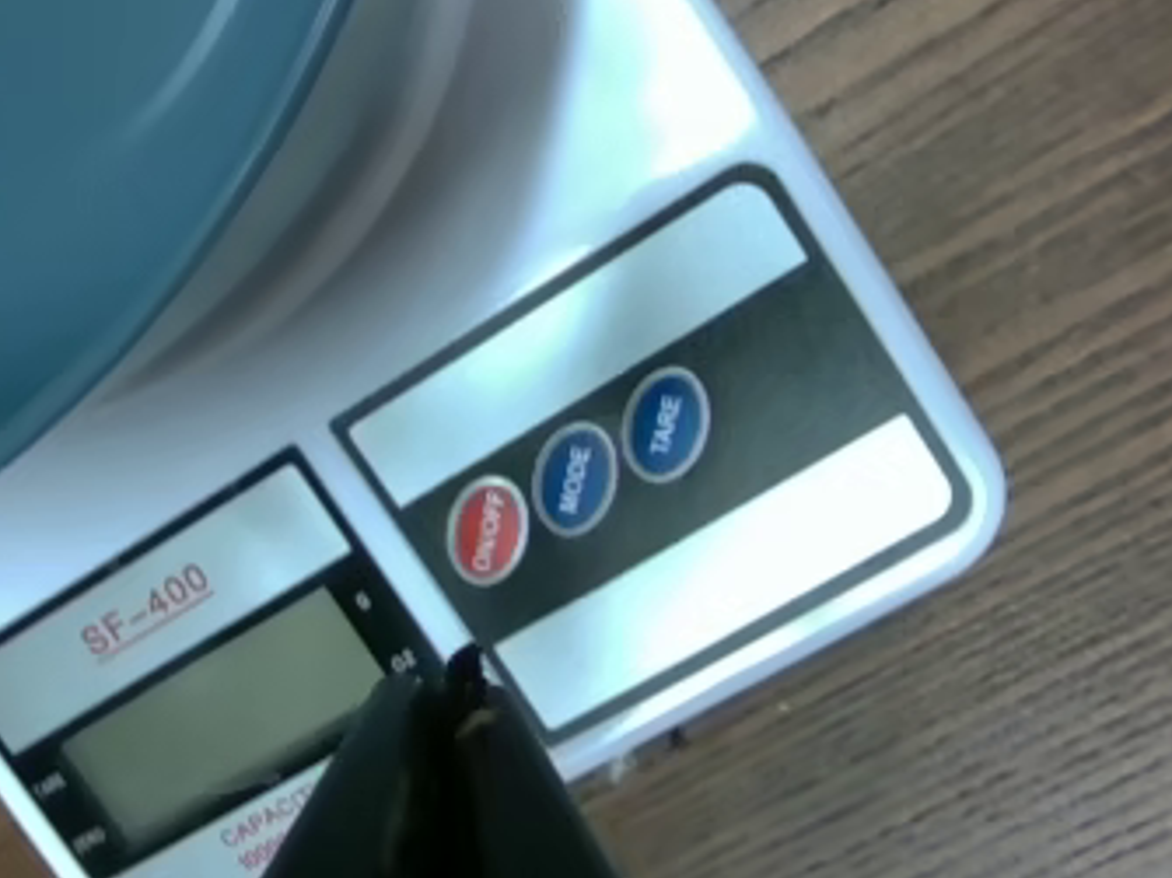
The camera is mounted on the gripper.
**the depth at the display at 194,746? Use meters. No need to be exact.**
0.17m from the camera.

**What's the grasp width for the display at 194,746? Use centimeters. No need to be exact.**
About 2cm.

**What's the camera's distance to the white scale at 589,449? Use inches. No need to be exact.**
About 6in.

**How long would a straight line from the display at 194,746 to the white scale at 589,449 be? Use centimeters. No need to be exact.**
It comes to 8cm.

